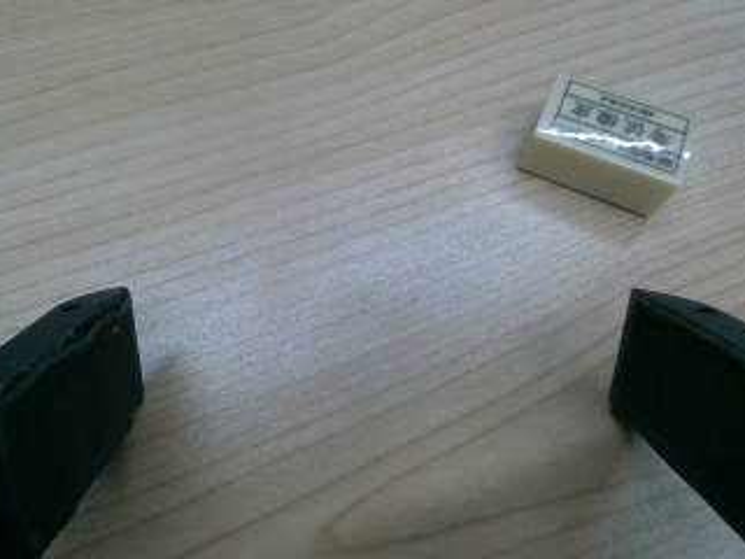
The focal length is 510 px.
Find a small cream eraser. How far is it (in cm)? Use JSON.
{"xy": [608, 143], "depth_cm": 11.1}
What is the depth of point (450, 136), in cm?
12.8
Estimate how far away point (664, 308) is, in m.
0.076
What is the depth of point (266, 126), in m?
0.129
